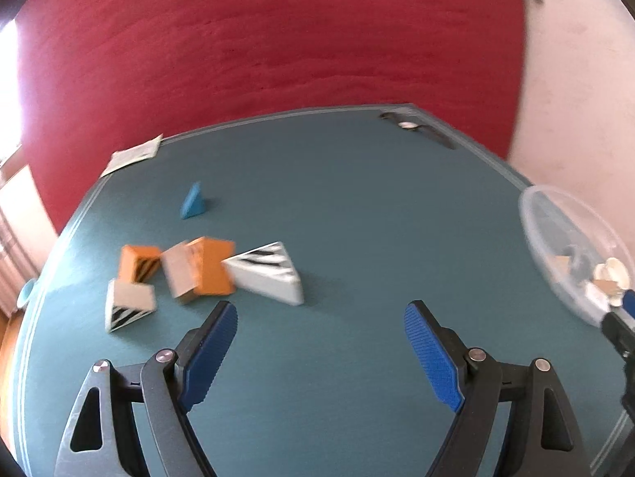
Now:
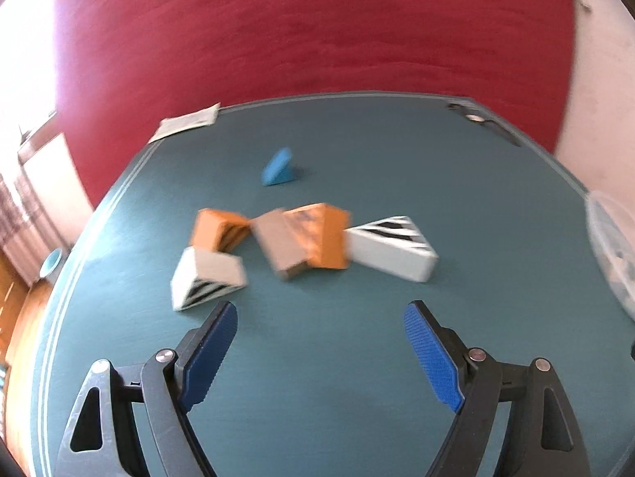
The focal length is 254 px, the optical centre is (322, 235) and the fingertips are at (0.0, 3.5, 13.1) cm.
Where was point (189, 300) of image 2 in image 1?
[113, 324]
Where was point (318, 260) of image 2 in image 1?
[201, 288]
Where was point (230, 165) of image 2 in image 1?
[159, 199]
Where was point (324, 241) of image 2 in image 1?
[204, 272]
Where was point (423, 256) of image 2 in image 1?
[286, 281]
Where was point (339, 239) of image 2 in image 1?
[221, 268]
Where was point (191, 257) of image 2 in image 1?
[112, 288]
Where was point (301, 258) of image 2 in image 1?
[190, 286]
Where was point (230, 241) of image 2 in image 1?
[145, 273]
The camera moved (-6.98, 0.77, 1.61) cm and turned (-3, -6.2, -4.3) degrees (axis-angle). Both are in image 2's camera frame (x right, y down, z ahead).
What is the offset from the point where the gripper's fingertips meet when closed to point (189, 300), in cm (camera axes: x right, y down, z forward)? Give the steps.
In image 1: (113, 324)
Lens distortion: too large to triangulate
Estimated depth ≈ 15.4 cm
Right of the camera ≈ -9.2 cm
Down from the camera ≈ 4.5 cm
From the fingertips = (right, down, depth) - fingertips = (-9.2, 4.5, 15.4) - (0.0, 3.5, 13.1) = (-9.2, 1.0, 2.3) cm
Between the fingers? no
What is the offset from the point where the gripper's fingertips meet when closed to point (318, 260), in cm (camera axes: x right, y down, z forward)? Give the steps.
In image 1: (201, 288)
Lens distortion: too large to triangulate
Estimated depth ≈ 16.2 cm
Right of the camera = (x - centre x) * depth / focal length = (318 - 322) * 16.2 / 254 = -0.3 cm
Down from the camera = (y - centre y) * depth / focal length = (260 - 235) * 16.2 / 254 = 1.6 cm
From the fingertips = (right, down, depth) - fingertips = (-0.3, 1.6, 16.2) - (0.0, 3.5, 13.1) = (-0.3, -1.9, 3.1) cm
Between the fingers? no
